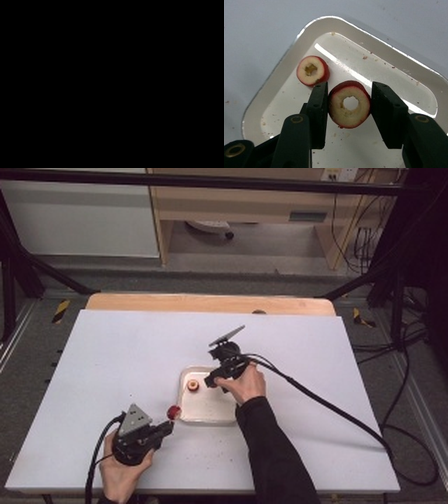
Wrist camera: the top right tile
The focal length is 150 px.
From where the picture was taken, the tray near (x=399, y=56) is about 12.5 cm away.
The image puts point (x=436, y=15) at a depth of 13.9 cm.
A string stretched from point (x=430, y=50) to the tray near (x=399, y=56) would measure 3.4 cm.
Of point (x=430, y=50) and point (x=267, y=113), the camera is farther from point (x=267, y=113).
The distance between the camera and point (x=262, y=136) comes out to 15.8 cm.
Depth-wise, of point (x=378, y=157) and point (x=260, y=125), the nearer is point (x=378, y=157).
